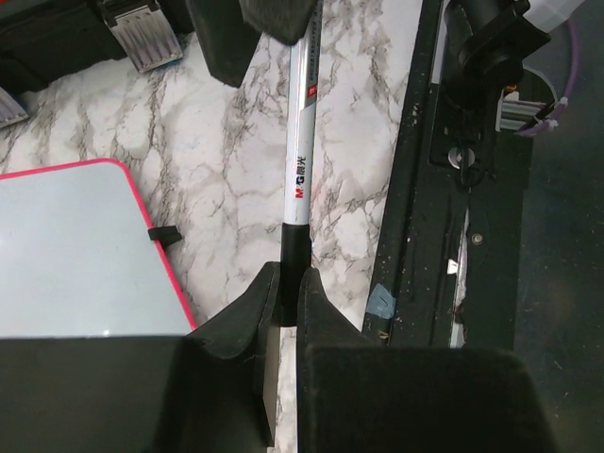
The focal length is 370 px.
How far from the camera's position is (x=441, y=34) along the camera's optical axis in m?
0.486

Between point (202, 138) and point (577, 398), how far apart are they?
1.640 ft

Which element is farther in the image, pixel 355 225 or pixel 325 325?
pixel 355 225

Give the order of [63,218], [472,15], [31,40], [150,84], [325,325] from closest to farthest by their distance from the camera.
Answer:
[325,325], [472,15], [63,218], [31,40], [150,84]

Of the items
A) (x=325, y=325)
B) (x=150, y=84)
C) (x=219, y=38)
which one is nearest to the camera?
(x=325, y=325)

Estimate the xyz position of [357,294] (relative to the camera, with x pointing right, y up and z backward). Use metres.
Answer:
(0.058, -0.070, -0.405)

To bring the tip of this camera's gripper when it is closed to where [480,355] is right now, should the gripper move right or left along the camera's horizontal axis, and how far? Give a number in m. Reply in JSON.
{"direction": "right", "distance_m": 0.023}

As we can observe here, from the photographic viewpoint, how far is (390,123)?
1.495ft

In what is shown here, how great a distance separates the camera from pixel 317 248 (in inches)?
16.60

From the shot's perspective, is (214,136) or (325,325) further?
(214,136)

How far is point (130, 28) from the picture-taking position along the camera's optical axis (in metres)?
0.442

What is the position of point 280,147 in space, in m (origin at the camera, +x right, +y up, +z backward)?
(-0.029, 0.103, -0.457)

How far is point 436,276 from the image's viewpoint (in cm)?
40.5

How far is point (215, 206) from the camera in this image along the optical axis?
1.452ft

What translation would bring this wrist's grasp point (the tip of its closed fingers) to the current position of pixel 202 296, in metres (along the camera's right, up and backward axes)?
(-0.109, -0.055, -0.267)

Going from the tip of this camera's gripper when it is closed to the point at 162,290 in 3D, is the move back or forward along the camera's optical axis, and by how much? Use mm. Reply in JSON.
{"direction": "forward", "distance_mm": 234}

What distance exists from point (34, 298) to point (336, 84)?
40.7 cm

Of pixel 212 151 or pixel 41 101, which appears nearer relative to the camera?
pixel 212 151

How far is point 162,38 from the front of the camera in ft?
1.526

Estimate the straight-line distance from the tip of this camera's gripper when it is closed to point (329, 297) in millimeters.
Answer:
265

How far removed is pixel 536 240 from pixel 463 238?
7.9cm

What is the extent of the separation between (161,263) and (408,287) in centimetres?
26.9

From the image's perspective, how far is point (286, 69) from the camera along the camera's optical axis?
19.12 inches

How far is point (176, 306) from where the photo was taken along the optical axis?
382mm

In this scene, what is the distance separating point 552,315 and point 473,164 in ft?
0.600

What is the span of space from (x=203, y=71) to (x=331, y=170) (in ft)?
0.741

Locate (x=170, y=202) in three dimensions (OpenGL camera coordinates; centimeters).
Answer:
(-16.3, 3.5, -44.8)
